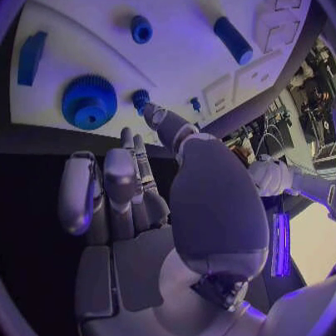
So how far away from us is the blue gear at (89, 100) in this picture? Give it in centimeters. 8.2 centimeters.
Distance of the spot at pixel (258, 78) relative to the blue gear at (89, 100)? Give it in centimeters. 29.8 centimeters.
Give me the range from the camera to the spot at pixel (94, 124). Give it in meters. 0.104 meters.
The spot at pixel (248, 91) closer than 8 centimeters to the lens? No.
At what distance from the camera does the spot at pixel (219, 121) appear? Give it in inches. 13.6 inches.
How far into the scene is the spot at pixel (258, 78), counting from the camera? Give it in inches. 6.4 inches.
